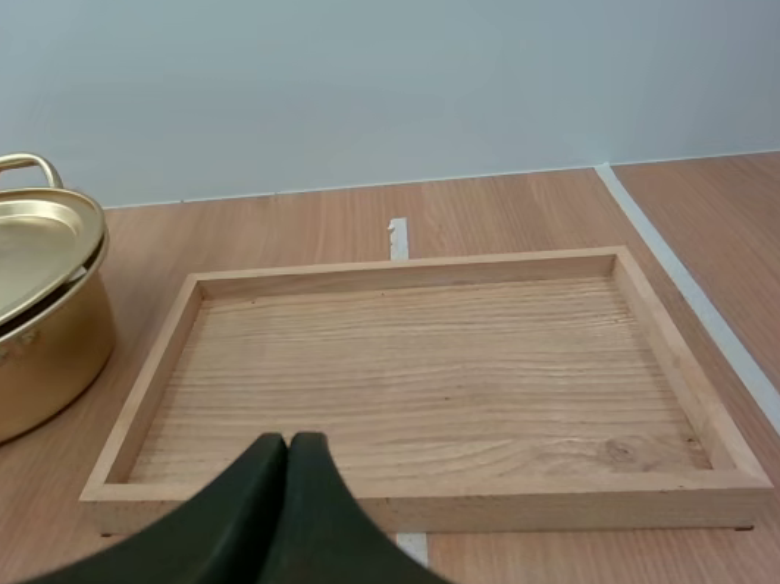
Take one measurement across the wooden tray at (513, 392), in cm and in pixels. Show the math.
Actual size ≈ 25.9 cm
Edge pixels: (129, 397), (711, 386)
Size in pixels = √((711 - 129)² + (397 - 386)²) = 582 px
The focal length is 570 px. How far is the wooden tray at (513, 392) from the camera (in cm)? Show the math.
Depth = focal length · actual size / size in pixels = 570 · 25.9 / 582 = 25.4 cm
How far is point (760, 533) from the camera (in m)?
0.209
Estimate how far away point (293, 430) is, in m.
0.263
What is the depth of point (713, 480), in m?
0.203
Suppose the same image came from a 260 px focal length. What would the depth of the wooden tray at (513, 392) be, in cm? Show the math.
Depth = focal length · actual size / size in pixels = 260 · 25.9 / 582 = 11.6 cm
